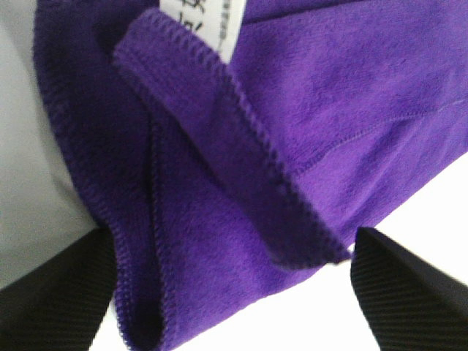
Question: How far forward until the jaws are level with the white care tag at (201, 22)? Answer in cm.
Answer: Close to 1.8 cm.

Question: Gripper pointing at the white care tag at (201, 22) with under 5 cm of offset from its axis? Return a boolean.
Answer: False

